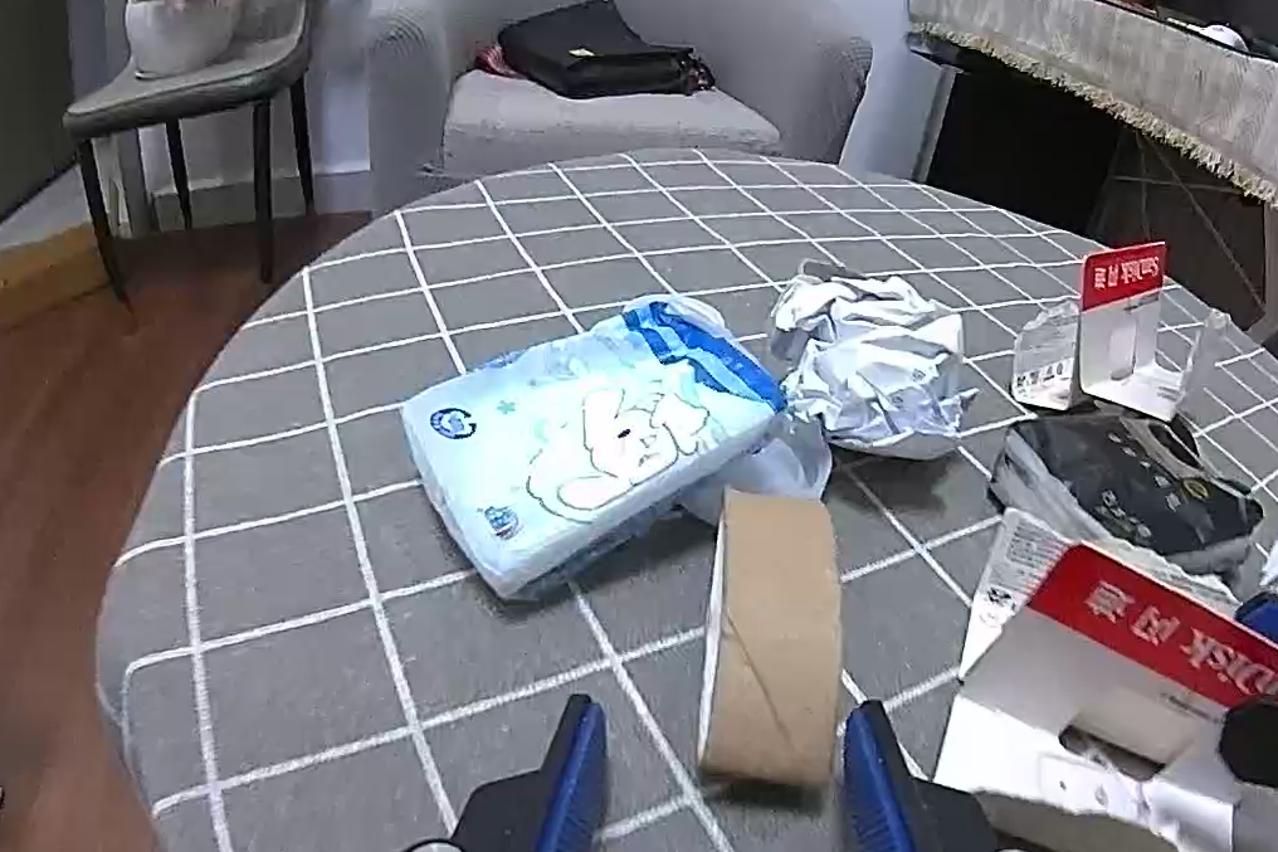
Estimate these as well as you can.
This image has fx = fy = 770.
### Of the black packet and the grey checked tablecloth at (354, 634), which one is farther from the camera?
Between the grey checked tablecloth and the black packet, the more distant from the lens is the black packet.

### Of the box and the grey armchair, which one is farther from the camera?
Between the grey armchair and the box, the more distant from the lens is the grey armchair.

### Of the brown cardboard tape core and the blue tissue pack at (593, 446), which one is farther from the camera?
Between the blue tissue pack at (593, 446) and the brown cardboard tape core, the more distant from the lens is the blue tissue pack.

### Depth reading at the red-topped card pack at (1121, 320)?
The red-topped card pack at (1121, 320) lies at roughly 23.4 centimeters from the camera.

